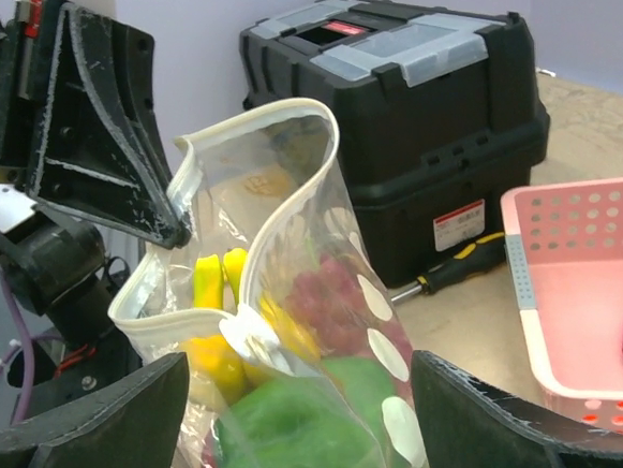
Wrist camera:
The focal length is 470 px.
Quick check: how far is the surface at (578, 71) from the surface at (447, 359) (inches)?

24.2

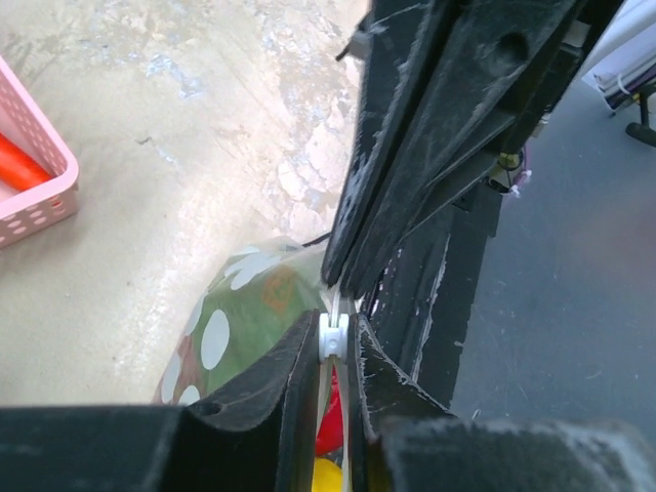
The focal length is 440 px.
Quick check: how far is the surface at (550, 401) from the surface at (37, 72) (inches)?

24.4

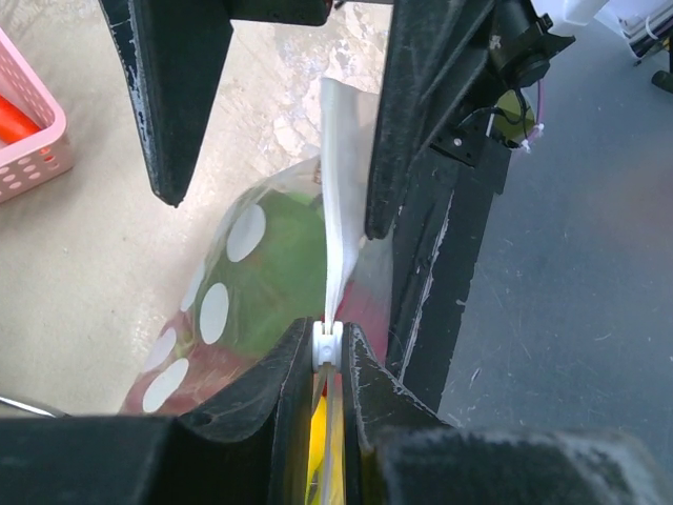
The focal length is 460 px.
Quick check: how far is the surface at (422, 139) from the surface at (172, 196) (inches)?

3.1

